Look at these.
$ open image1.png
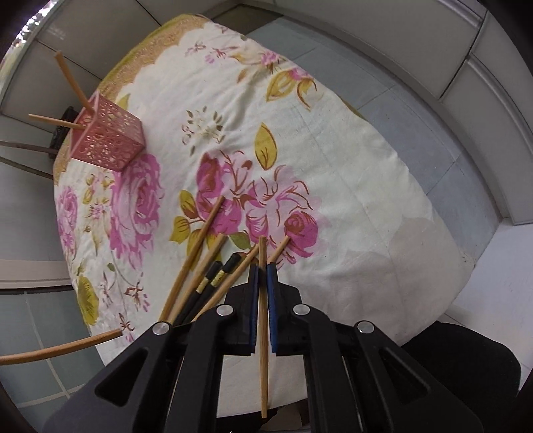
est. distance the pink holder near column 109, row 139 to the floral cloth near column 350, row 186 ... 292 mm
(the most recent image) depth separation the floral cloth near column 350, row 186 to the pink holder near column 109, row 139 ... 31 mm
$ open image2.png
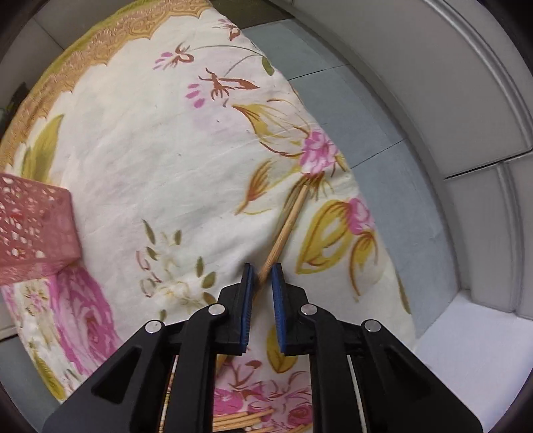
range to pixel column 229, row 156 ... 133 mm
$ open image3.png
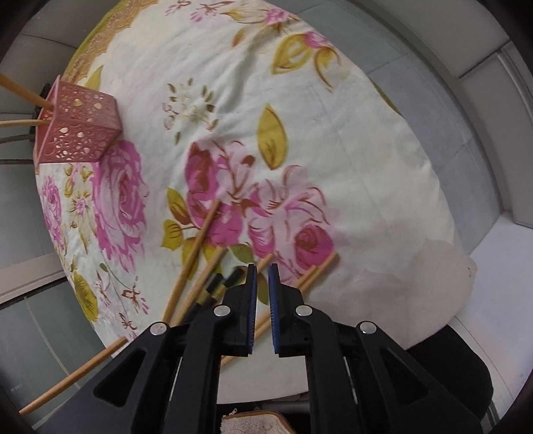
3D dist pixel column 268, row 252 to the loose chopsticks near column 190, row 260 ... 76 mm
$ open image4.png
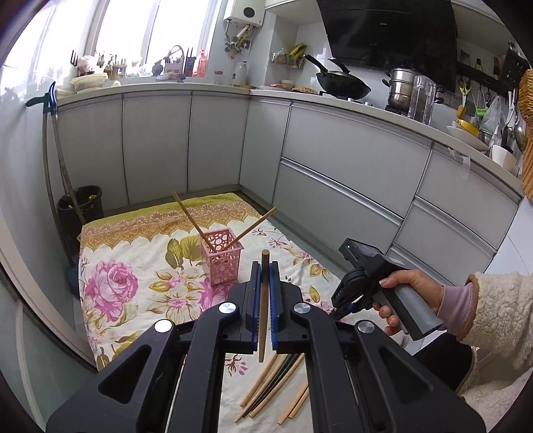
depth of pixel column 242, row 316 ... 78 mm
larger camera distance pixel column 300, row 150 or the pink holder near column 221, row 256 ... Pixel column 300, row 150
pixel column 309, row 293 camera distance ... 461 mm
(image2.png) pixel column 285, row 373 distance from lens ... 124 mm
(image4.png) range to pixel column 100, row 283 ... 343 mm
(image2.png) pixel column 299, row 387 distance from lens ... 123 mm
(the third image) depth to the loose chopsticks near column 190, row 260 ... 183 mm
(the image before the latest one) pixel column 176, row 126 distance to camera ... 170 mm
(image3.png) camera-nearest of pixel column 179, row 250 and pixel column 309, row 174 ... Pixel column 309, row 174
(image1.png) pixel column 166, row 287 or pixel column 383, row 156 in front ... Pixel column 383, row 156
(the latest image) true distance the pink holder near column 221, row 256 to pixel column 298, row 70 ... 1769 mm
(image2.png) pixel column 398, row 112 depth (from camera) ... 417 mm
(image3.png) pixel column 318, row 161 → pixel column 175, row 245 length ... 152 mm
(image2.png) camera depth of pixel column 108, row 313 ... 125 mm
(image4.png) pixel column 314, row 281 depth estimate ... 497 mm
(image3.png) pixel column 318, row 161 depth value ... 144 mm
